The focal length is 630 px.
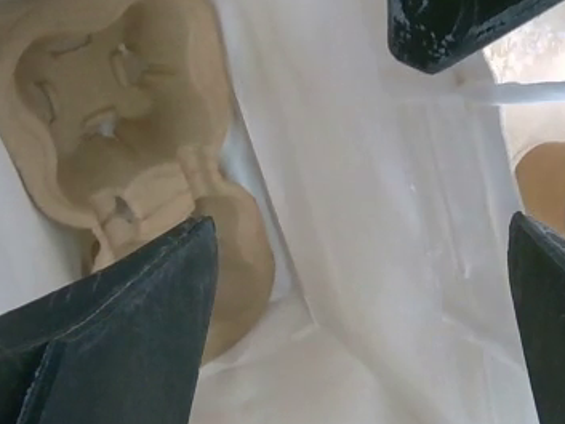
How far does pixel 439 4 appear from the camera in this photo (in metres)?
0.111

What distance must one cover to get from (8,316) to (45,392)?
0.024 metres

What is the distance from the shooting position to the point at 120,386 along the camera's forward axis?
0.097 m

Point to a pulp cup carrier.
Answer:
(108, 128)

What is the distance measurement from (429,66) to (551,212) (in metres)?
0.289

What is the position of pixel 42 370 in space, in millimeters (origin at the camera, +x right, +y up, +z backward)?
(-26, -17, -75)

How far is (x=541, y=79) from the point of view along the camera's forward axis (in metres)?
0.433

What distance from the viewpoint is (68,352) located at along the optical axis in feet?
0.265

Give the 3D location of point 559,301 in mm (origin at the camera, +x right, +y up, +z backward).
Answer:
(47, -16, -104)

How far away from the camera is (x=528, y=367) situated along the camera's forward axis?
126 mm

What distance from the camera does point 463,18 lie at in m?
0.109

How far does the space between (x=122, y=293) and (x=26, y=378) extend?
30 millimetres

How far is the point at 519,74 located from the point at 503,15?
1.171 ft

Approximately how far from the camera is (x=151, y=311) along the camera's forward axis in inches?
4.27

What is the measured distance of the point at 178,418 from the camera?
0.126m
